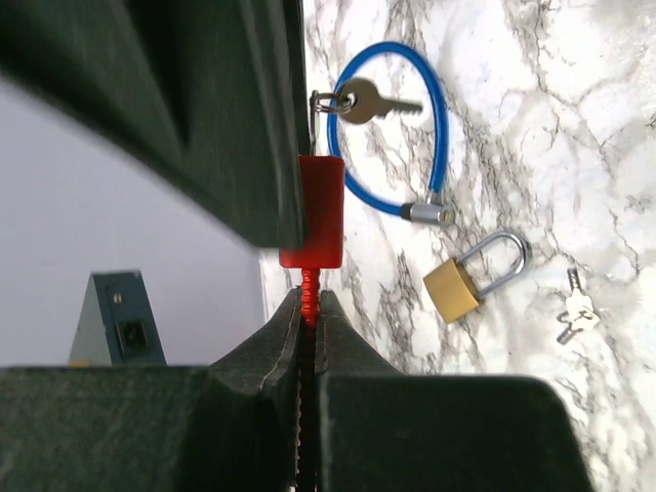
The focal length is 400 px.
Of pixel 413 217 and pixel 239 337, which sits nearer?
pixel 413 217

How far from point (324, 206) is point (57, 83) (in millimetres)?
63

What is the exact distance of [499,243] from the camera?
390mm

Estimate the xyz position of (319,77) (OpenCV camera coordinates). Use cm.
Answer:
(-1.7, -25.1, 57.8)

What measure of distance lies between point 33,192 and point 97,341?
0.320 meters

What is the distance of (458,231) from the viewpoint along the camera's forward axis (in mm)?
423

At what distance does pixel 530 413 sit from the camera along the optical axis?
0.032m

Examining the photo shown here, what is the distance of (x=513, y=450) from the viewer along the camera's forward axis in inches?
1.19

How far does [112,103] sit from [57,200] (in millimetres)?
594

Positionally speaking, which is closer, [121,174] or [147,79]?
[147,79]

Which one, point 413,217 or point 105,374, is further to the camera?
point 413,217

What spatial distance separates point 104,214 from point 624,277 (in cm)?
64.4

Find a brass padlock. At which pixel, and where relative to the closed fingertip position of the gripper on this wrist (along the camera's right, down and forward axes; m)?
[453,290], offset (0.134, 0.022, 0.267)

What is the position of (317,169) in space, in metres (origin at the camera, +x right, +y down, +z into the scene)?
(-0.004, -0.022, 0.107)

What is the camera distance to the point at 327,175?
10.7 centimetres

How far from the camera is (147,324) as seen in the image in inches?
14.25

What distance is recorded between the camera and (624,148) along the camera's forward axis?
308 mm

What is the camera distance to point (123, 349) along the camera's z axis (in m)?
0.336
